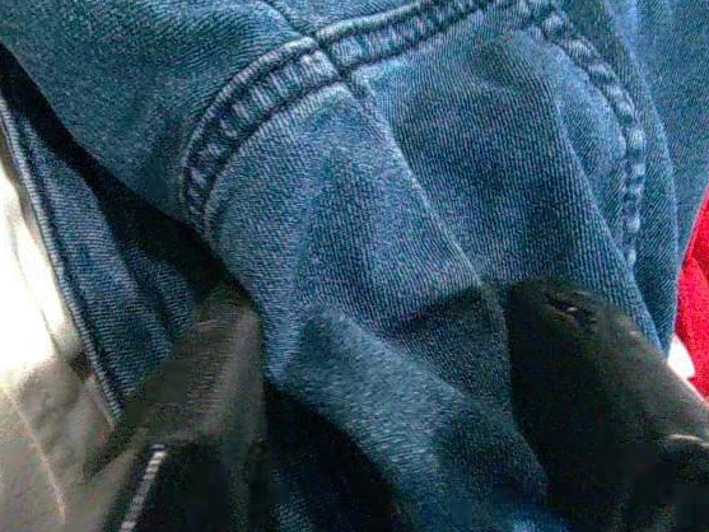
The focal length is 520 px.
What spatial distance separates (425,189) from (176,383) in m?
0.059

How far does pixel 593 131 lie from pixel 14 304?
4.87 inches

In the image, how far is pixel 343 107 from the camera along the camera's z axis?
8.9cm

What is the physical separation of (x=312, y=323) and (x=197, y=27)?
53 millimetres

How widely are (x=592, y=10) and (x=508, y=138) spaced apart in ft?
0.141

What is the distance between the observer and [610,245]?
3.88 inches

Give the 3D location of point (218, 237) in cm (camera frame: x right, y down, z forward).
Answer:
(-2.3, -0.5, 8.7)

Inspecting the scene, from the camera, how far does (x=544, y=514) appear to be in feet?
0.263

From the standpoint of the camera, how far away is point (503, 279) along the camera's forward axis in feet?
0.333

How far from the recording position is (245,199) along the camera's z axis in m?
0.084

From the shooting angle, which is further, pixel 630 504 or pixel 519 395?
pixel 519 395

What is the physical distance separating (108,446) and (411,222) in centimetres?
5.9

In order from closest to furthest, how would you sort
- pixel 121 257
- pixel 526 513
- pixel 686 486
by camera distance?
pixel 686 486 → pixel 526 513 → pixel 121 257

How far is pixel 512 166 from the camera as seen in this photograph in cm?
10.0

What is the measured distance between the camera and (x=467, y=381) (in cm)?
9.3

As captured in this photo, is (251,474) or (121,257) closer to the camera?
(251,474)

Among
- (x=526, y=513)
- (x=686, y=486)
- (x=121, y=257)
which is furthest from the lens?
(x=121, y=257)

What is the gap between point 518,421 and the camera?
0.302ft

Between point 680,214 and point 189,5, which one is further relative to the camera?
point 680,214

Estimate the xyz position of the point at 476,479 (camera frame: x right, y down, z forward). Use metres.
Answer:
(0.019, 0.033, 0.080)

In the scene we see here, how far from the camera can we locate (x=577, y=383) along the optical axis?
0.074 metres

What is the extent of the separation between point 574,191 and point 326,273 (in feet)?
0.164

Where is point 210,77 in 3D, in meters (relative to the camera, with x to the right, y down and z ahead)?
(-0.024, -0.031, 0.085)
